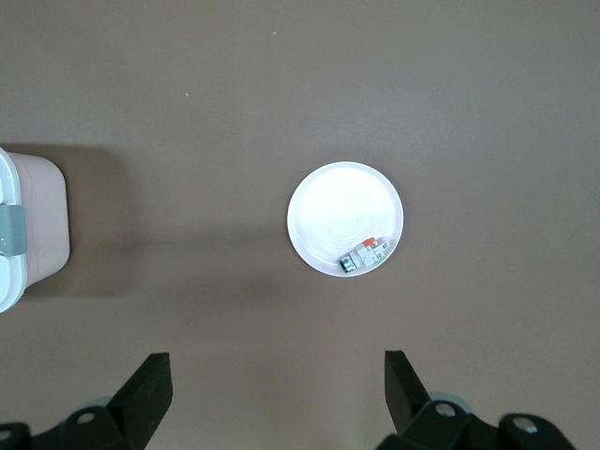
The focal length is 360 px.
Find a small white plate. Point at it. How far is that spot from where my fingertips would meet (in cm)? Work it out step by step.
Where the fingertips would meet: pixel (278, 358), depth ≈ 16.4 cm
Small white plate: pixel (344, 205), depth ≈ 58.9 cm
Ahead = object depth - fingertip depth = 58.9 - 16.4 = 42.5 cm
Right of the fingertips ≈ 7.9 cm
Down from the fingertips ≈ -9.3 cm
Total distance = √(ahead² + right² + down²) = √(42.5² + 7.9² + (-9.3)²) = 44.2 cm
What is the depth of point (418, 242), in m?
0.60
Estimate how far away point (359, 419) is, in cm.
64.4
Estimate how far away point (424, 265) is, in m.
0.60
